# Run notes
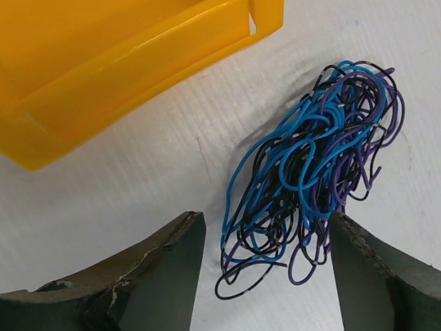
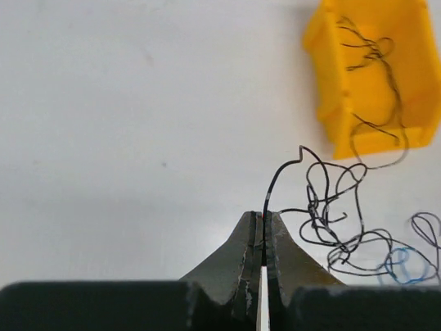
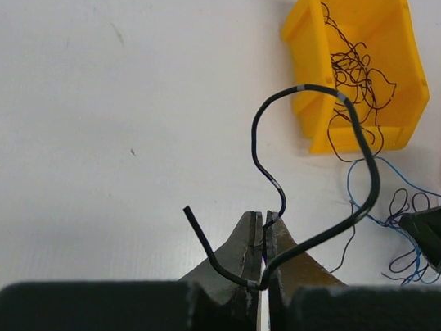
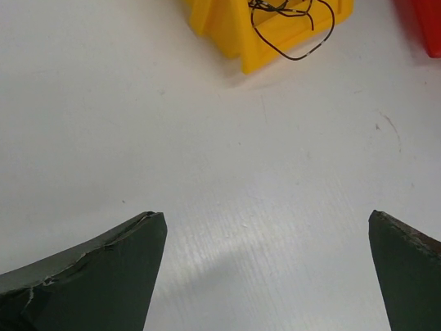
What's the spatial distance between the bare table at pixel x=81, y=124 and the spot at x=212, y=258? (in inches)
4.8
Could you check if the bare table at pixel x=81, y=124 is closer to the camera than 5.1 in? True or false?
false
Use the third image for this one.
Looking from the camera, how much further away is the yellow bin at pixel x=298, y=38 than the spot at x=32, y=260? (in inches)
3.0
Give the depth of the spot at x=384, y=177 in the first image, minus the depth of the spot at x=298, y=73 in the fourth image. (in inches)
-3.3
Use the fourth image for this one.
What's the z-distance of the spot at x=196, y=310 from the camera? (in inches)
8.8
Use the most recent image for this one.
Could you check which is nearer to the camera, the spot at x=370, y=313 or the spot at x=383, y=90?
spot at x=370, y=313
